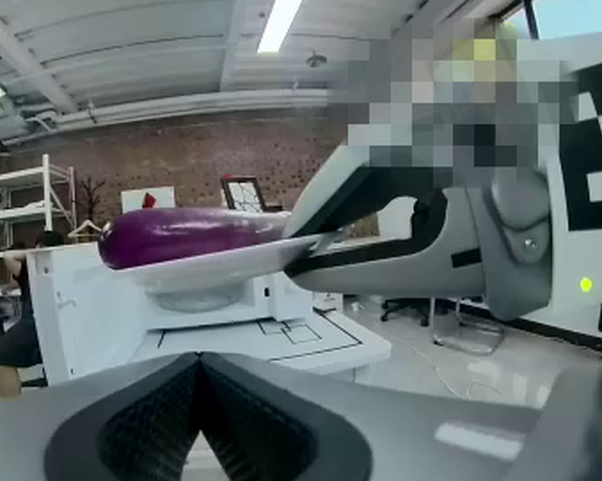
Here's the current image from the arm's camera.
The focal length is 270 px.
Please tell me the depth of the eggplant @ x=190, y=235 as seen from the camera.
Its depth is about 0.14 meters.
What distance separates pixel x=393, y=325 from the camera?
Depth: 2.62 meters.
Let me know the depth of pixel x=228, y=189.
About 0.71 meters from the camera.
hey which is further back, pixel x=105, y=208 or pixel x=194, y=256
The more distant is pixel x=105, y=208.
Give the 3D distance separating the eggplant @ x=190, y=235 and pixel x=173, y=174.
My estimate is 3.16 meters.
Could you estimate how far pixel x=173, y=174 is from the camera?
Its depth is about 2.85 meters.
